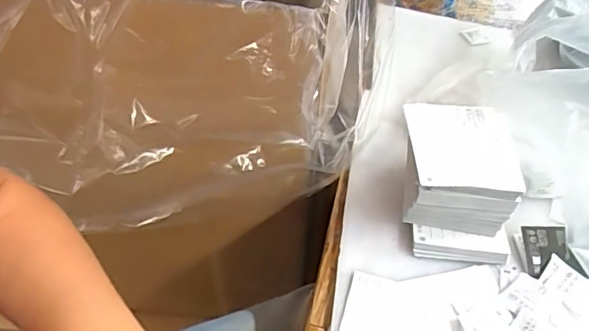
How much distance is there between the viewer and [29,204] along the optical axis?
0.373 metres

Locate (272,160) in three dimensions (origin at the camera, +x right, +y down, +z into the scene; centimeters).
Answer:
(-2.1, -0.6, 49.5)

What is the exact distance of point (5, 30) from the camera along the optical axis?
44.6cm

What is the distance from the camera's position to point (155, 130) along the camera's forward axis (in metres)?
0.479

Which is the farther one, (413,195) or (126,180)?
(126,180)

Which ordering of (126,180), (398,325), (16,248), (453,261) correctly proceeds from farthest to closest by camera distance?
1. (126,180)
2. (453,261)
3. (398,325)
4. (16,248)

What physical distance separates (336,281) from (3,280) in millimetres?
256

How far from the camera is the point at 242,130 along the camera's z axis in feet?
1.528

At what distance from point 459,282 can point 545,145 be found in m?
0.160

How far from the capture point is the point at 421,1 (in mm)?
847

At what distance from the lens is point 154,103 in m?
0.478

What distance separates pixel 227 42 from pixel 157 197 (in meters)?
0.207

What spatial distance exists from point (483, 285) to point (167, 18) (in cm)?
37.2

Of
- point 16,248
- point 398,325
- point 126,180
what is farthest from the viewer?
point 126,180

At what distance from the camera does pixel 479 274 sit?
1.505ft

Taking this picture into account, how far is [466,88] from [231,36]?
33.9 centimetres

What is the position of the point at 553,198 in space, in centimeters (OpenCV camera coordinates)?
(28.5, 3.7, 53.0)

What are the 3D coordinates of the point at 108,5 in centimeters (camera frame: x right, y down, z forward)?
(-15.7, -13.6, 42.4)

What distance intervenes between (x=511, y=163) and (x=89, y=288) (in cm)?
35.2

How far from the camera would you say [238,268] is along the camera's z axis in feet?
2.561

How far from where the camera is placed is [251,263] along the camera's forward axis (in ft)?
2.591

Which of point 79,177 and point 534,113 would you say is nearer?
point 534,113

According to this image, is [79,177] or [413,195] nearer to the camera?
[413,195]
